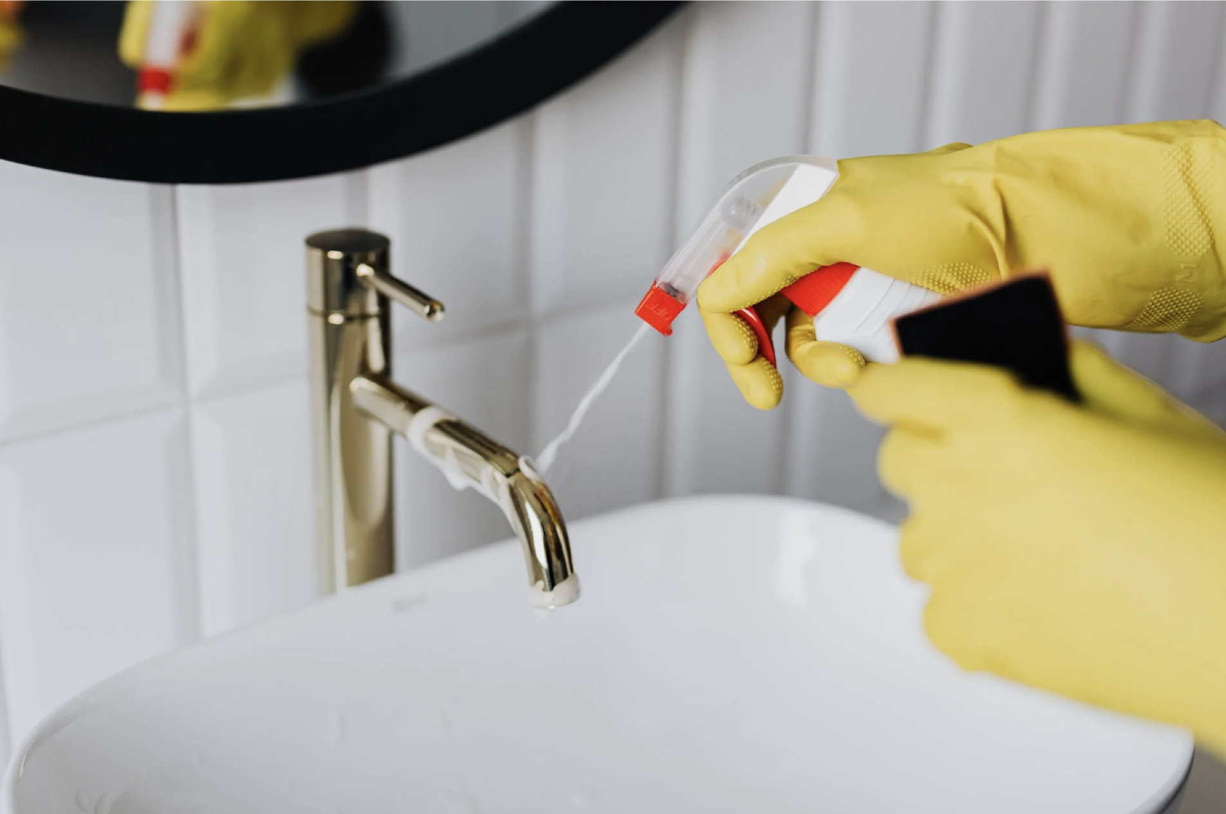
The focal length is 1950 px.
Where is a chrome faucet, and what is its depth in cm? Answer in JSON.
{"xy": [406, 413], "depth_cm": 108.2}
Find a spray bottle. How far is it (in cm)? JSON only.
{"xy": [814, 293], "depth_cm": 101.0}
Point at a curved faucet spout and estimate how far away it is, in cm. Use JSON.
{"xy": [482, 477], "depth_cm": 103.6}
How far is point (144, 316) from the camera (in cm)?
111.9
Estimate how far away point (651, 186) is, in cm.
133.6
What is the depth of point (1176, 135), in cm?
111.2
